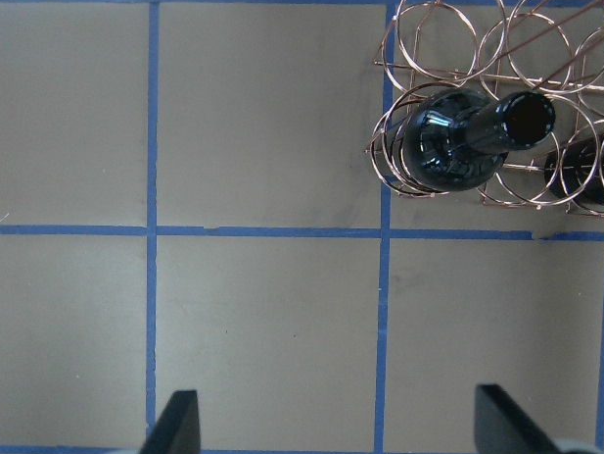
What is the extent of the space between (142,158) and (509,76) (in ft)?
1.27

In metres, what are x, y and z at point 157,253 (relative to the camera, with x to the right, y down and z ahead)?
(-0.152, 0.028, 0.476)

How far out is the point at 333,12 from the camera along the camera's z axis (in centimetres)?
46.3

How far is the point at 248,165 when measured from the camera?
471mm

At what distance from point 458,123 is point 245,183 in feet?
0.81

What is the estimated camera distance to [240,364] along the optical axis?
0.48 metres

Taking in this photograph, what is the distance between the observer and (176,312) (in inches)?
18.86

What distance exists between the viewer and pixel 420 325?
477 mm

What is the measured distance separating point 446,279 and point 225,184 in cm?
25.2

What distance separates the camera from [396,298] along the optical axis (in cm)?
47.6

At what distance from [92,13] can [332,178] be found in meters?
0.30

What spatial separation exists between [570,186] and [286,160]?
0.881ft

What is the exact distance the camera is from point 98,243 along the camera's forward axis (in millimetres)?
476

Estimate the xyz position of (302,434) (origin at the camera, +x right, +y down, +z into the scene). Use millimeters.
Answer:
(1, 222, 484)

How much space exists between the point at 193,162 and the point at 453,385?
0.36 m

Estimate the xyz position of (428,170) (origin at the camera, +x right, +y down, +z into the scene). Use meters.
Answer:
(0.087, -0.039, 0.312)

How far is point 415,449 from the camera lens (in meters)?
0.48

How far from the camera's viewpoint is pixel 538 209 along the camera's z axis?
0.47 m
